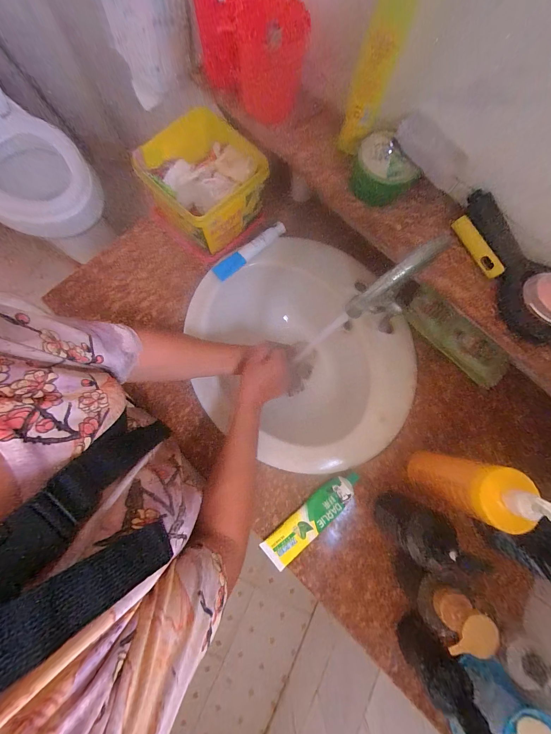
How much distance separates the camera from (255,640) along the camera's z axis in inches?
47.37

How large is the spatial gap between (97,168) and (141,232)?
1212 millimetres

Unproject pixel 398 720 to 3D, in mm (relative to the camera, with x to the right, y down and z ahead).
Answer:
(291, 834, 630)

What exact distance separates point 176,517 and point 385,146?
1.770 ft

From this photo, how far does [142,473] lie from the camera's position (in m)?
0.272

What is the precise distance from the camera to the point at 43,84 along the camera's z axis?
3.311 feet

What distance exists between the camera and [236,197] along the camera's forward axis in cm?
47.7

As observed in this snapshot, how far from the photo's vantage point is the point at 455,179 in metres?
0.383

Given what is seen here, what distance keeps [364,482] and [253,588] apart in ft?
3.669

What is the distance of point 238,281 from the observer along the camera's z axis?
1.885ft

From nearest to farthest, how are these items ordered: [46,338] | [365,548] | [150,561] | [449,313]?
[150,561], [46,338], [365,548], [449,313]

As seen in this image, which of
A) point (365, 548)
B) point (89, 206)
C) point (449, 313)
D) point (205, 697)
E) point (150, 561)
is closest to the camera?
point (150, 561)

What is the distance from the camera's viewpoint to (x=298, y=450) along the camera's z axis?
0.505 m

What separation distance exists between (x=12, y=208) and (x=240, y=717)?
84.96 inches

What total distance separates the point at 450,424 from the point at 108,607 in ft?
1.963

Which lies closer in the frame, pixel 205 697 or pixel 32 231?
pixel 32 231

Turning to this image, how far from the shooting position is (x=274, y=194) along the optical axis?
1.916 feet

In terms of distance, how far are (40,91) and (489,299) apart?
169.2cm

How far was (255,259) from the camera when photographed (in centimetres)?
57.1

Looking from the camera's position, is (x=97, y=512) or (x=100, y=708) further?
(x=97, y=512)

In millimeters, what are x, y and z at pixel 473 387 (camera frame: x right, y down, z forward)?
(409, 43, 552)

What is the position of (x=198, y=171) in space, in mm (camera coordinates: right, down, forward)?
(-154, -390, 534)

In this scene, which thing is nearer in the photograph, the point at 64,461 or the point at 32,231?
the point at 64,461
